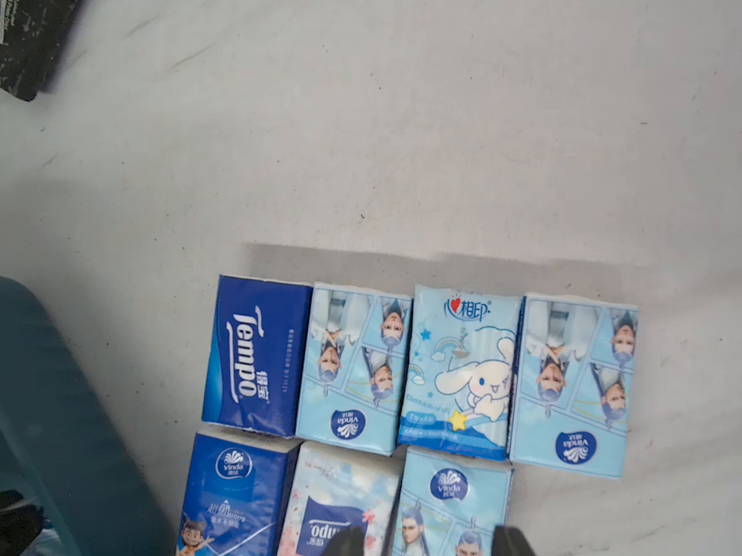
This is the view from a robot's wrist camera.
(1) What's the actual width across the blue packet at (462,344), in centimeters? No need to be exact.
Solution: 5 centimeters
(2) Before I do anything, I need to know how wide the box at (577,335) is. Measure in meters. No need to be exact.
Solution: 0.05 meters
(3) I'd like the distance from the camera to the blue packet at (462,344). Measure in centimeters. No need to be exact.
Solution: 20 centimeters
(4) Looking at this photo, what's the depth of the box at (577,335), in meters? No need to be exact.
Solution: 0.19 meters
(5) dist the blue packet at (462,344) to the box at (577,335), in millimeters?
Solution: 52 millimeters
